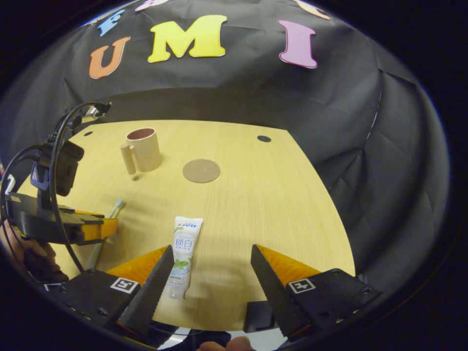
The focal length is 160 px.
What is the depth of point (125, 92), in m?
0.538
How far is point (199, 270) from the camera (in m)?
0.191
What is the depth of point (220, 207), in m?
0.289
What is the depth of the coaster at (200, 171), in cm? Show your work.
Real size ≈ 8.9 cm
Edges: (182, 170), (220, 170)
Apparent size = 220 − 182 = 38 px
Distance = focal length × real size / apparent size = 160 × 8.9 / 38 = 37.5 cm
